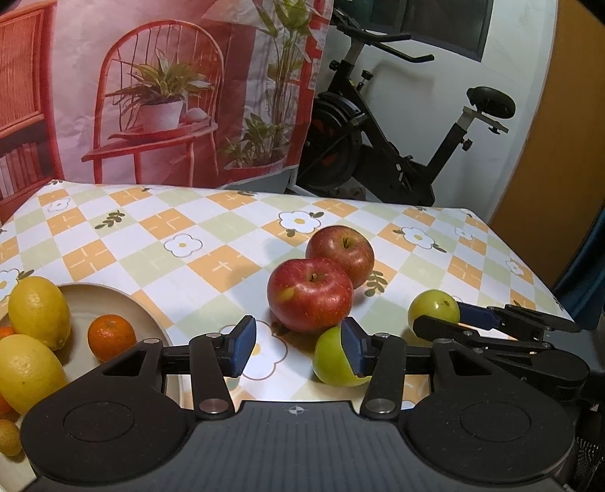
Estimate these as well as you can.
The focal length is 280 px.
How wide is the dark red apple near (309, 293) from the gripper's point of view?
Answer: 6.5 cm
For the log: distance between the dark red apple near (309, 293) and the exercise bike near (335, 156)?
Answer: 120.7 cm
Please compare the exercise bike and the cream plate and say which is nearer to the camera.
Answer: the cream plate
